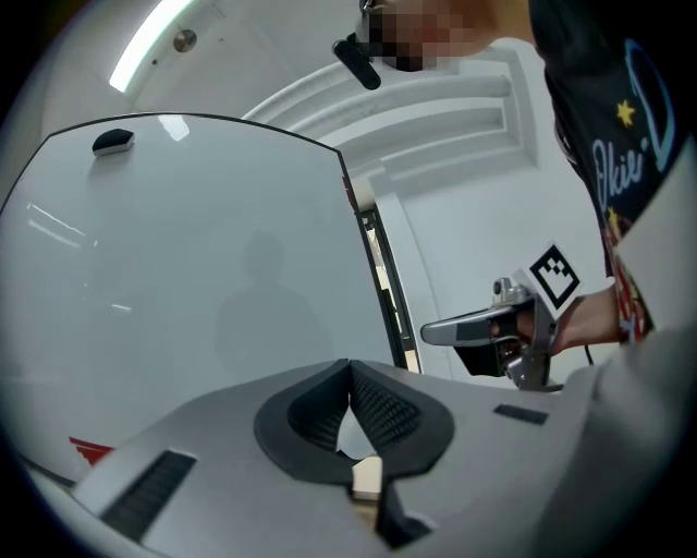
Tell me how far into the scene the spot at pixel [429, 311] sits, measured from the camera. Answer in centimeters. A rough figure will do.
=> 63 centimeters
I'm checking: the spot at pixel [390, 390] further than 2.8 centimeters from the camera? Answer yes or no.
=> yes
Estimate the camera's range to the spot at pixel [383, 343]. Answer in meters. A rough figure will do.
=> 0.39 meters
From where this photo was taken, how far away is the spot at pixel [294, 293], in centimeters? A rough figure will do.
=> 30 centimeters
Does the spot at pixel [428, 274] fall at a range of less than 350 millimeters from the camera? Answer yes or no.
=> no
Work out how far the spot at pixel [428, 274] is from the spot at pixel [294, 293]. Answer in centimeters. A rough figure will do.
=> 60 centimeters
